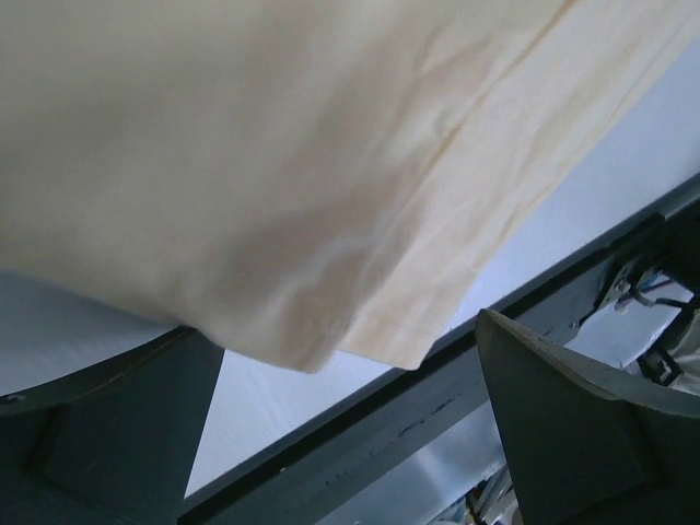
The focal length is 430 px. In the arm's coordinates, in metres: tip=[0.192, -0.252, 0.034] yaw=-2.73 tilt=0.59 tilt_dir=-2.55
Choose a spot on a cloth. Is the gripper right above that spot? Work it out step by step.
Cloth: at (292, 179)
Spot straight below the gripper: (320, 286)
Offset right in the picture ≈ -0.006 m
Offset up in the picture ≈ 0.048 m
Picture right, in the arm's axes = (cos(yaw), sin(yaw)) = (cos(-2.73), sin(-2.73)) = (-0.916, -0.400)
Picture up, in the arm's axes = (-sin(yaw), cos(yaw)) = (0.400, -0.916)
Move = offset right × picture right + offset up × picture up = -0.006 × (-0.916, -0.400) + 0.048 × (0.400, -0.916) = (0.025, -0.042) m
New position = tip + move = (0.192, -0.252) + (0.025, -0.042) = (0.217, -0.294) m
Distance to move = √(0.025² + (-0.042)²) = 0.049 m
Lined up (within 0.02 m)? 0.049 ≥ 0.02, so no
